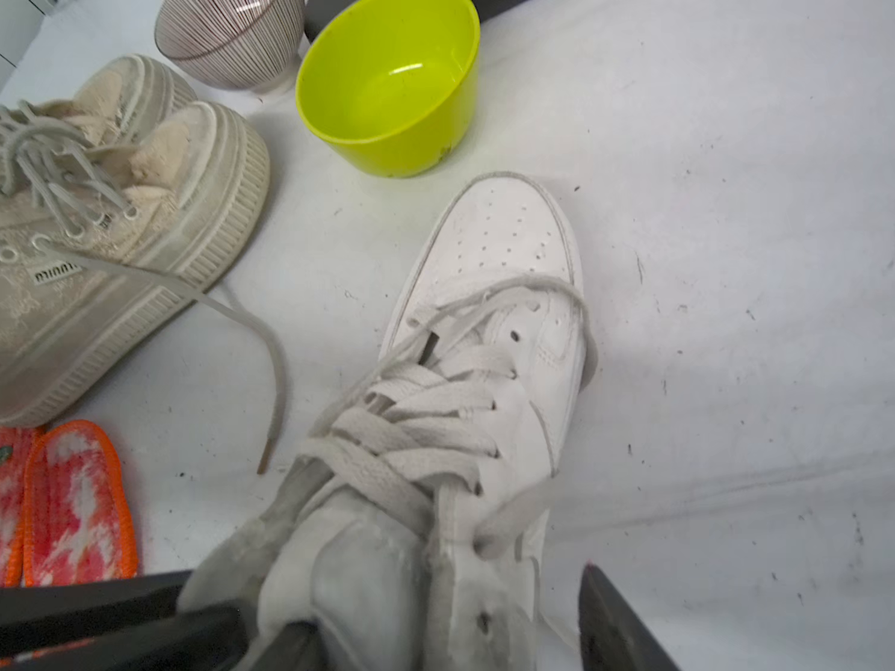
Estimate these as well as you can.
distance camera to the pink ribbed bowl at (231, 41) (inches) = 11.1
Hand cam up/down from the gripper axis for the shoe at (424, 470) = up
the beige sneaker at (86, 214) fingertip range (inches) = 11.6
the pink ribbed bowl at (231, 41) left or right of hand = left
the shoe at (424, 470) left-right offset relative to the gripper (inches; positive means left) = 0.4
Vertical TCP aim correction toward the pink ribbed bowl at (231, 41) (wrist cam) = up
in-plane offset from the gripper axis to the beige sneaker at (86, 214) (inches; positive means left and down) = (8.8, -2.1)
